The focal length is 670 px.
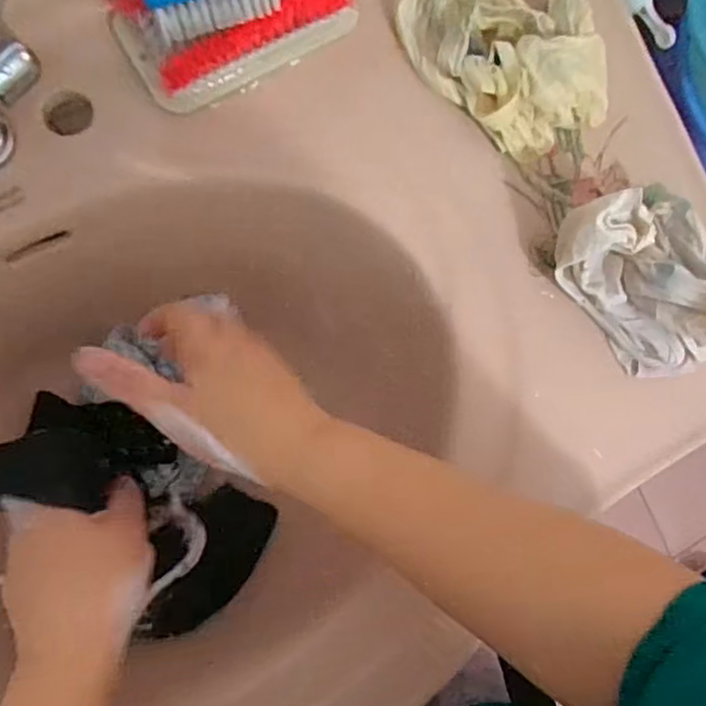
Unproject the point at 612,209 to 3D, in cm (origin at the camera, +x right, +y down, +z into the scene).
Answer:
(14.7, -8.0, 37.8)

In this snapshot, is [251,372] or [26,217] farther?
[26,217]

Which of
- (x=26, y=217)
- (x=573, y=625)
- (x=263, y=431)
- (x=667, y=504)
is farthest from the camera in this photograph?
(x=667, y=504)

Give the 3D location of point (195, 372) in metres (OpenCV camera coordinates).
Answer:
(-0.081, 0.011, 0.354)

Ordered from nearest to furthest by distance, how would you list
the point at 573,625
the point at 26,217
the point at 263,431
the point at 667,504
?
the point at 573,625
the point at 263,431
the point at 26,217
the point at 667,504

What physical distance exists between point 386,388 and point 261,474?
13.5 cm

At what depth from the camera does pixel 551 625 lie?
30.0 centimetres

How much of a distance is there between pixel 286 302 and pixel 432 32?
188 mm

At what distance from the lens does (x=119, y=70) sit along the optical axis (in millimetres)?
408

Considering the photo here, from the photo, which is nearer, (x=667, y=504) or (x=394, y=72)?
(x=394, y=72)

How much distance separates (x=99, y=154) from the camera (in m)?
0.413

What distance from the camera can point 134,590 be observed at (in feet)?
1.092

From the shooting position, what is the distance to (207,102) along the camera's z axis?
415mm

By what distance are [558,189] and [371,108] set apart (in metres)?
0.129

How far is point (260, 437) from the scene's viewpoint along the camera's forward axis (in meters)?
0.342

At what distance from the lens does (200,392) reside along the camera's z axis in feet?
1.137

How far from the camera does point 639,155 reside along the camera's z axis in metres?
0.449

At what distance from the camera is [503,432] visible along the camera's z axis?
0.418 meters

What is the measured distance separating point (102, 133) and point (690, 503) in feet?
3.924

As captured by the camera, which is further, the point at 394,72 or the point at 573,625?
the point at 394,72

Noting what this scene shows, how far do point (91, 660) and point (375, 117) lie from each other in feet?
1.108

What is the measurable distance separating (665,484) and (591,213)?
101.9 cm

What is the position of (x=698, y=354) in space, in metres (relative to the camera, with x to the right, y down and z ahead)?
(0.225, 0.001, 0.424)
